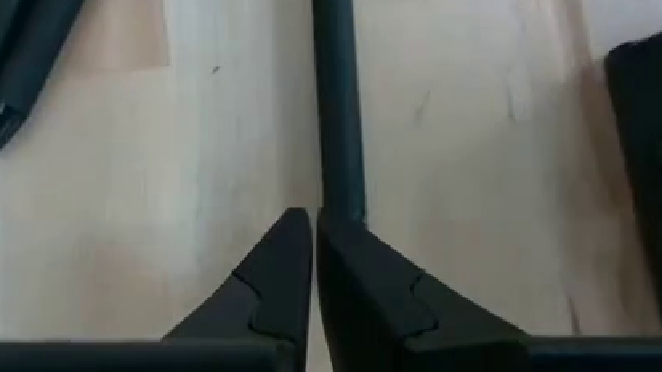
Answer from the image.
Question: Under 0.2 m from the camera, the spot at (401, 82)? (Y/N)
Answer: Y

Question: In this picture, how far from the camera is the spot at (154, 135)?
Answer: ~0.121 m

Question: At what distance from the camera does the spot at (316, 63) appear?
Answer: ~0.125 m

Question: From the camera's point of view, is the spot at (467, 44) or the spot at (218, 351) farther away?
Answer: the spot at (467, 44)

